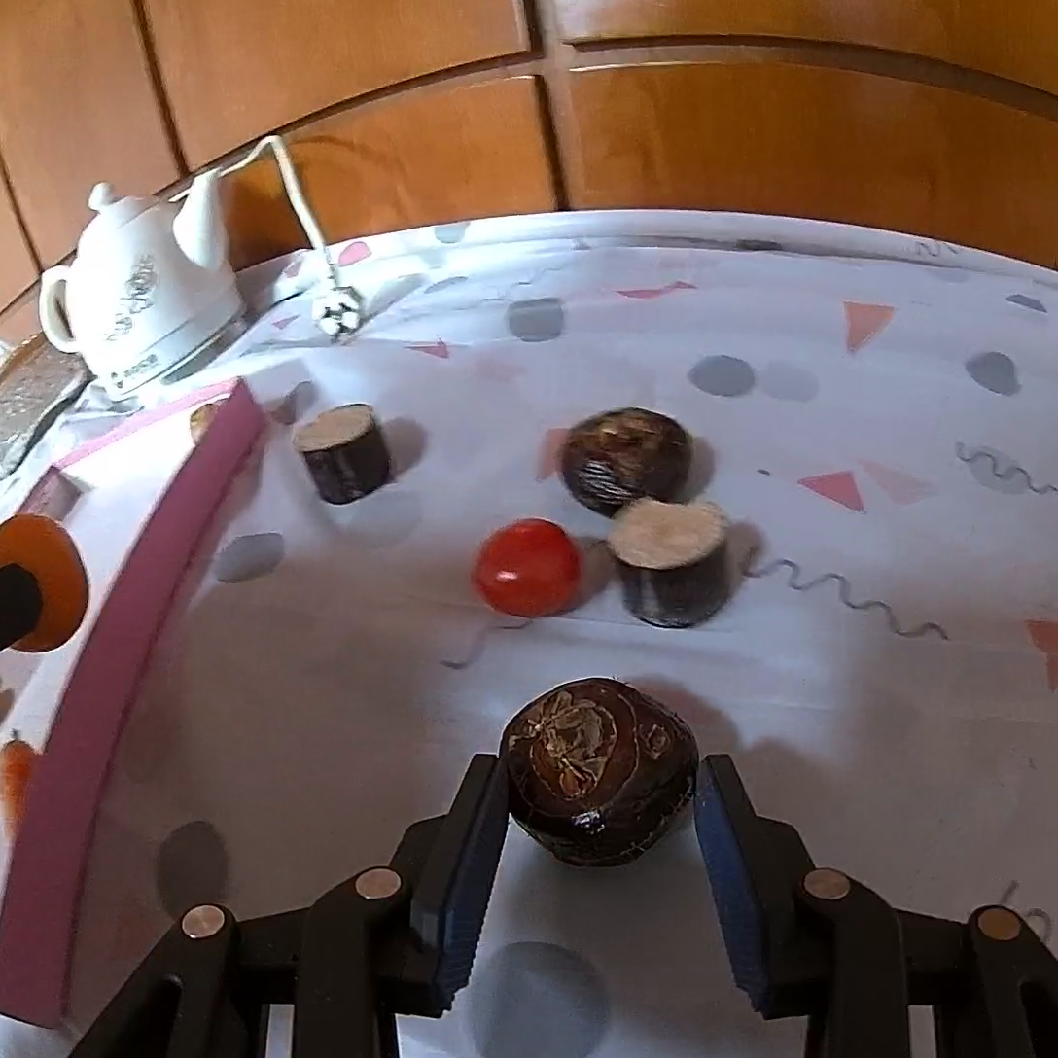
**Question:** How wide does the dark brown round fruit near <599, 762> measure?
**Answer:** 4.0 centimeters.

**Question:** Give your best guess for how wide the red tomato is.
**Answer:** 3.0 centimeters.

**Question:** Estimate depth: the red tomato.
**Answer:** 16.6 centimeters.

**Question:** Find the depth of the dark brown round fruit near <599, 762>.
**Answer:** 11.8 centimeters.

